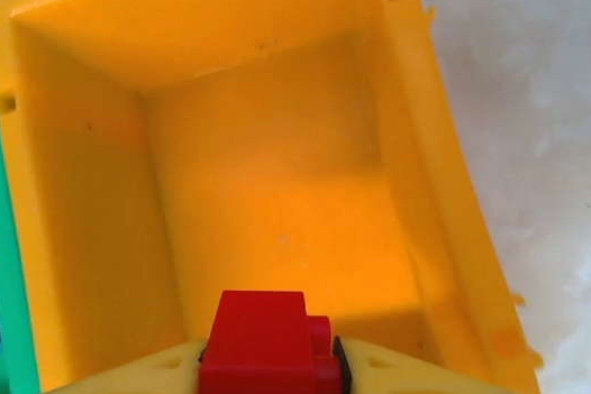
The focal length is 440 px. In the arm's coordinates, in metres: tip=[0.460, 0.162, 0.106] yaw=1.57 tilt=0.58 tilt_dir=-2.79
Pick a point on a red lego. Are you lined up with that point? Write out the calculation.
Red lego: at (269, 381)
Spot straight below the gripper: (276, 361)
Error right in the picture ≈ 0.002 m
Error up in the picture ≈ 0.002 m
Picture right, in the arm's axes = (cos(yaw), sin(yaw)) = (cos(1.57), sin(1.57)) = (0.001, 1.000)
Picture up, in the arm's axes = (-sin(yaw), cos(yaw)) = (-1.000, 0.001)
Move = error right · picture right + error up · picture up = 0.002 · (0.001, 1.000) + 0.002 · (-1.000, 0.001) = (-0.002, 0.002) m
Target = tip + move = (0.460, 0.162) + (-0.002, 0.002) = (0.458, 0.164) m
Length of the move = √((-0.002)² + 0.002²) = 0.003 m
Lined up (within 0.02 m)? 0.003 < 0.02, so yes
